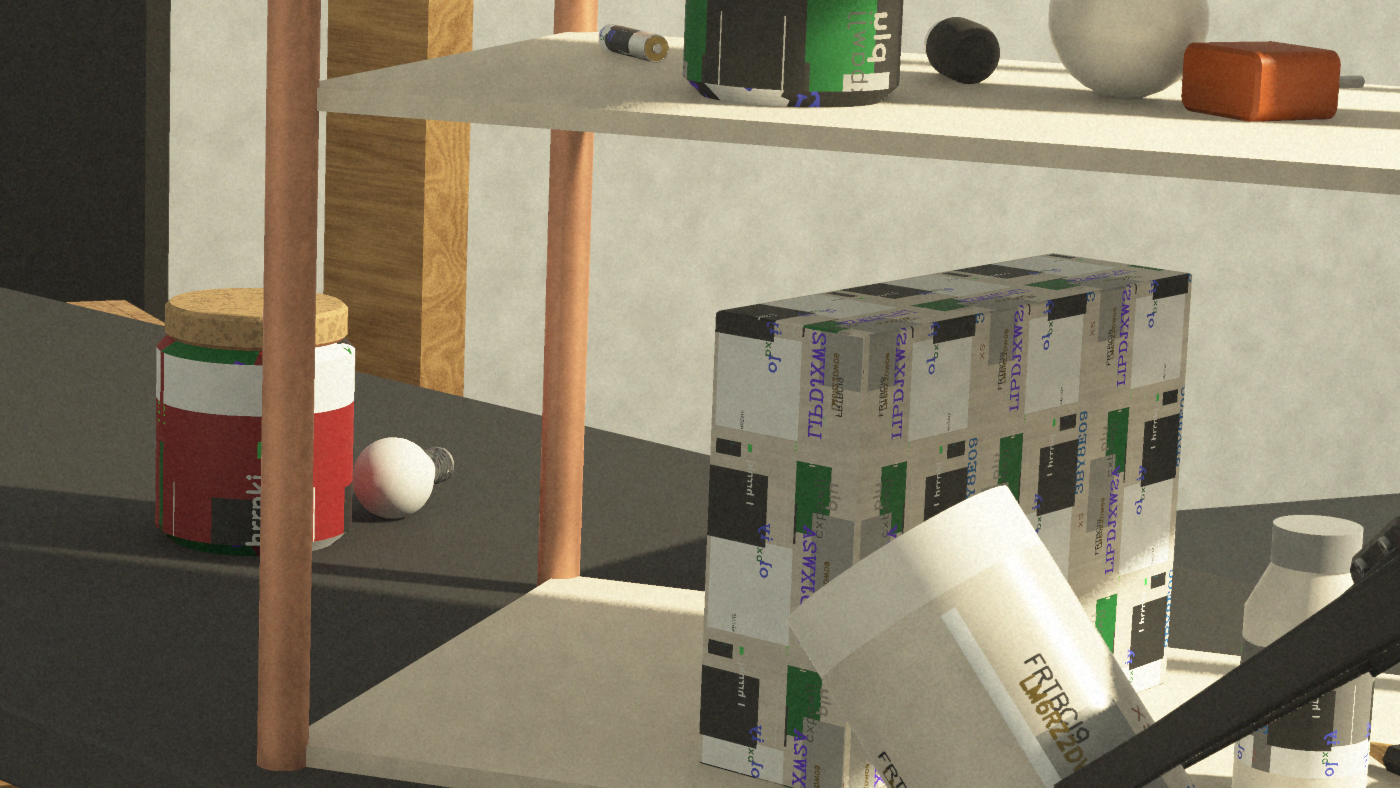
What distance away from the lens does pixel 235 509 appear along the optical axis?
1463 mm

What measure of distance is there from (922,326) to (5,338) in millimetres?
950

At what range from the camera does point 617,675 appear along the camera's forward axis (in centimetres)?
128.2

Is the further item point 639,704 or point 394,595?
point 394,595

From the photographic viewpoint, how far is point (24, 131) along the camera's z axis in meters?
3.59

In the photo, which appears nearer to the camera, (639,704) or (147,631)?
(639,704)

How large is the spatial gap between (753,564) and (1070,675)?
0.44 m

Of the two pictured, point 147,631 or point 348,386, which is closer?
point 147,631

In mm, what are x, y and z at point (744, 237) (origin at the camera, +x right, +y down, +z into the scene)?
(61, -216, 4695)

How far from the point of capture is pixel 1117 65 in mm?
1178

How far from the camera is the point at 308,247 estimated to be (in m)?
1.14

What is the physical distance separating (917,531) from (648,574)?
2.486 ft

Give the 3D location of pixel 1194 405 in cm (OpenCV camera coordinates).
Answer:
(73.9, 1.7, 508.1)

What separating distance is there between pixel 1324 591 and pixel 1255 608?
0.03m

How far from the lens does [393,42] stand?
11.118 ft

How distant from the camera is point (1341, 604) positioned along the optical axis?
684 mm

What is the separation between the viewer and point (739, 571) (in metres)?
1.15
